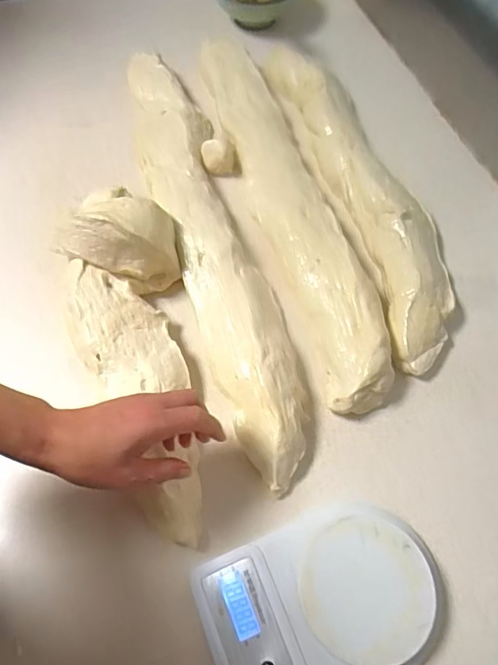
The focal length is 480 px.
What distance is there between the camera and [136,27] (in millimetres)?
1016

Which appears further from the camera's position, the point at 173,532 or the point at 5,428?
the point at 173,532

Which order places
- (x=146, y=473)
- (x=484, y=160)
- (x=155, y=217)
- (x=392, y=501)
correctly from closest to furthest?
(x=146, y=473) < (x=392, y=501) < (x=155, y=217) < (x=484, y=160)

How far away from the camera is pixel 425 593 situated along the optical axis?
0.407 meters

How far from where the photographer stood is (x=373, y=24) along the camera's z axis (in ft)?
2.853

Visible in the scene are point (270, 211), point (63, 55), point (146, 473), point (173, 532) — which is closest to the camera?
point (146, 473)

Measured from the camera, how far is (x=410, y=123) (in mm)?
781

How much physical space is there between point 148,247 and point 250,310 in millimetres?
131

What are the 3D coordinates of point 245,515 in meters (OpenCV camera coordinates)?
(-0.004, 0.181, 0.473)

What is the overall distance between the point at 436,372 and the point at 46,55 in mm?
999

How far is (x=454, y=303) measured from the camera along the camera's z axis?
556mm

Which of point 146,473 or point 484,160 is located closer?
point 146,473

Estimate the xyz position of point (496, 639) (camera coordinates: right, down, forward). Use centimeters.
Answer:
(21.8, 27.0, 42.1)

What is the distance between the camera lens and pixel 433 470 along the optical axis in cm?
49.2

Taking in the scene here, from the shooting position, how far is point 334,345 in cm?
52.0

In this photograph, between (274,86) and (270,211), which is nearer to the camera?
(270,211)

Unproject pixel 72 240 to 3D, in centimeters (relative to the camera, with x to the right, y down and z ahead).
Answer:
(-19.5, -10.1, 52.8)

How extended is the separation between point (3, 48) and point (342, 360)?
3.036 feet

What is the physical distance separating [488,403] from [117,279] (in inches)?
17.12

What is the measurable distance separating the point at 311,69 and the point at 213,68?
0.500 ft

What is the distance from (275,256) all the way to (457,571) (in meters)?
0.391

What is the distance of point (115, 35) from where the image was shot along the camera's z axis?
3.330 feet

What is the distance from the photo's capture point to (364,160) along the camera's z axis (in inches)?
25.56
